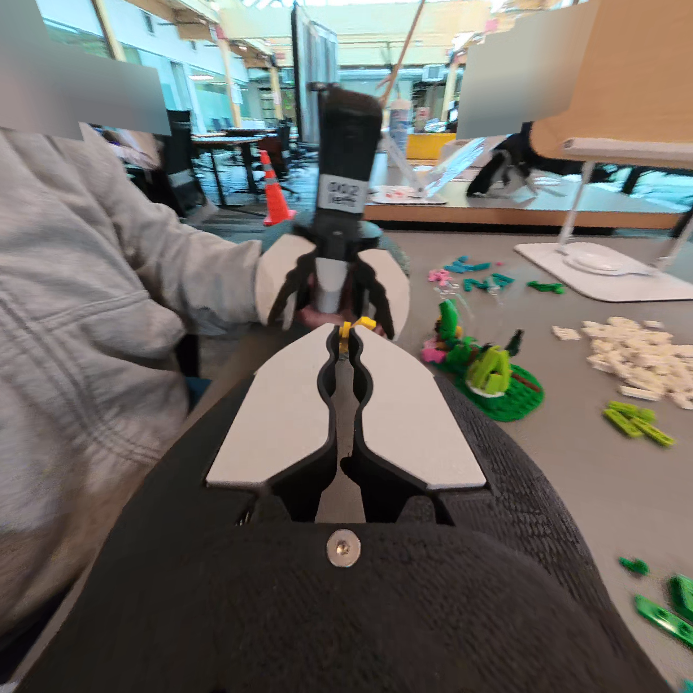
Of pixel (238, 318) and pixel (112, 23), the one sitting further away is pixel (112, 23).
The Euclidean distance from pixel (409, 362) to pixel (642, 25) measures 60.0 centimeters.
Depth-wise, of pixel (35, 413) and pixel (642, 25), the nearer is pixel (35, 413).
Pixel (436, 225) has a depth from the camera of 67.2 centimeters.
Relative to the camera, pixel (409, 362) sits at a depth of 10.2 centimeters.
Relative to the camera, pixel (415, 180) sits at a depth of 63.9 centimeters.
